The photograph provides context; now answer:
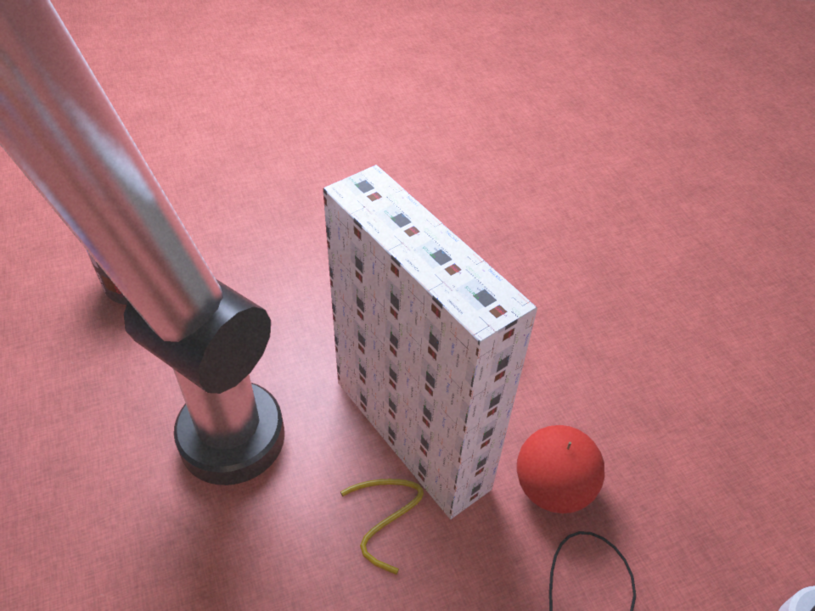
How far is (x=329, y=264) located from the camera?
2.177 feet

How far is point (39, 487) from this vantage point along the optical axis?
71.8cm

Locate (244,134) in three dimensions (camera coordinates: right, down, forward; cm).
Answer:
(-25.0, -26.3, 110.9)

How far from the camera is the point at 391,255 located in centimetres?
54.9

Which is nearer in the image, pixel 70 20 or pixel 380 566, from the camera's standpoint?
pixel 380 566

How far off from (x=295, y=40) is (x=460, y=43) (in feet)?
0.973

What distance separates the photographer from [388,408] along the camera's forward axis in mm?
710

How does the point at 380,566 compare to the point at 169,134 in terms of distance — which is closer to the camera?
the point at 380,566

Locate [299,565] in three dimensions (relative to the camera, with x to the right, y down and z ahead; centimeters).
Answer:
(-10.1, 24.3, 67.4)

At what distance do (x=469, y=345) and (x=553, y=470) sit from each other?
8.64 inches

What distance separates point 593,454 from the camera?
0.679 metres

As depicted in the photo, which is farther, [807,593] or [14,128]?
[807,593]

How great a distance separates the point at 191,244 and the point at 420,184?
561mm

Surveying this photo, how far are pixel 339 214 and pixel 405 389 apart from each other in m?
0.170

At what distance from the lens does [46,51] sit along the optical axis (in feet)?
1.171

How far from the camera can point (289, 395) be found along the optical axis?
2.617 feet

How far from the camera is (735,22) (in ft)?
4.547
